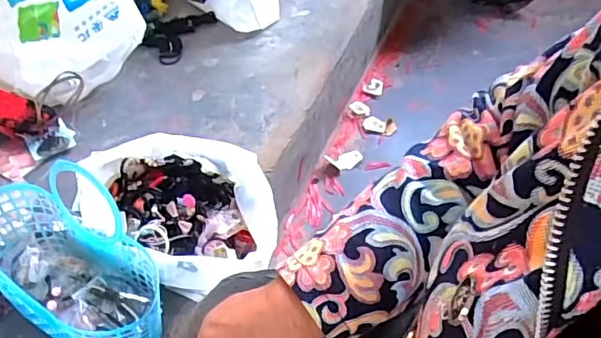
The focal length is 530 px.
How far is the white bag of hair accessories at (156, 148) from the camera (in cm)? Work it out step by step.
Opposite edges: (74, 208), (275, 208)
True size ~ 28.8 cm
Size in the image = 275 - 74 = 201 px
Depth = focal length * true size / size in the image = 530 * 28.8 / 201 = 75.9 cm
